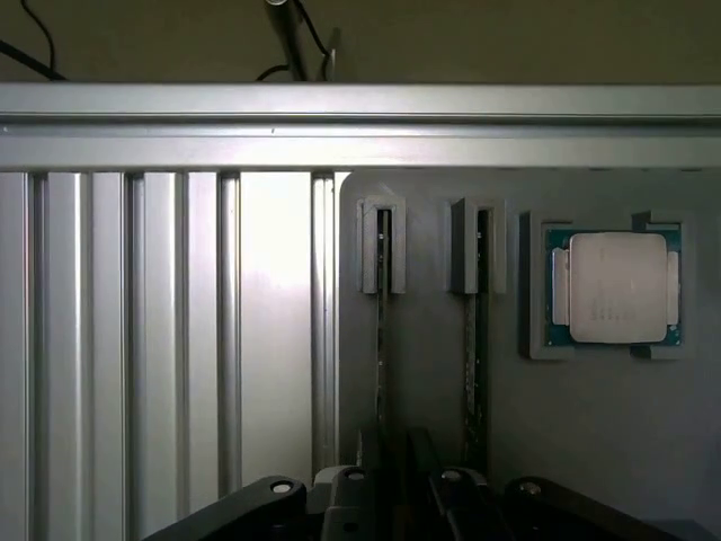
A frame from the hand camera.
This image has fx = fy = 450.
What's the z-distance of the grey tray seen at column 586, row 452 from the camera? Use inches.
Around 7.1 in
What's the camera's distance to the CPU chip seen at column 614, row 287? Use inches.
Around 6.6 in
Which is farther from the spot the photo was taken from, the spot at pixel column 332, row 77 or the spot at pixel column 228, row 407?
The spot at pixel column 332, row 77
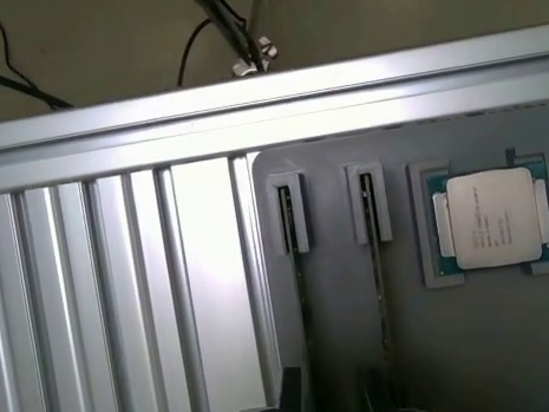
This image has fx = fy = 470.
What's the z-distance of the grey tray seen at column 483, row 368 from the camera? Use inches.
Around 8.4 in
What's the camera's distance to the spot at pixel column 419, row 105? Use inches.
Around 8.9 in
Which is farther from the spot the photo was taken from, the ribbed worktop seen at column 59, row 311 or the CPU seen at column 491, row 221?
The ribbed worktop
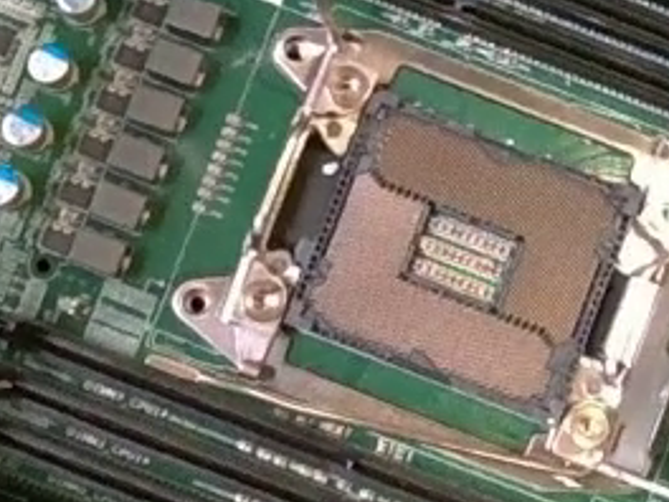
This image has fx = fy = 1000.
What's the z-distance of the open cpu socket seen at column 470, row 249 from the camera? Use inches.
Around 8.3 in
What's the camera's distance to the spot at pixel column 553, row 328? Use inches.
Around 8.2 in
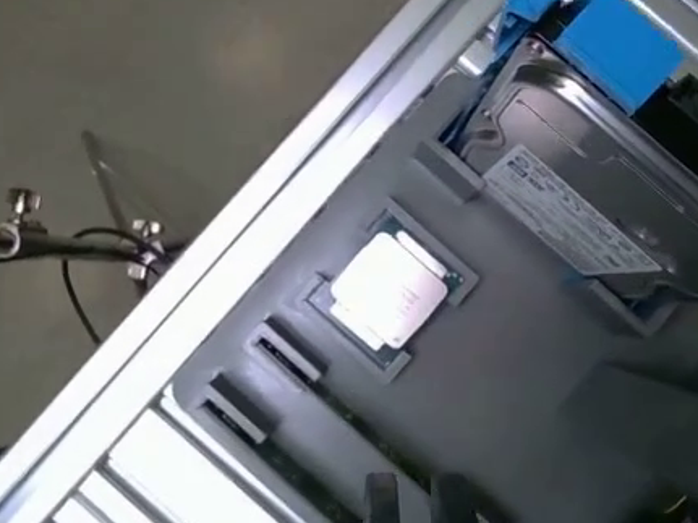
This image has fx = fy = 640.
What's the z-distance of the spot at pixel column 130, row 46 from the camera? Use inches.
Around 47.5 in
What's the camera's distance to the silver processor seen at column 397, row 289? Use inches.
Around 11.2 in
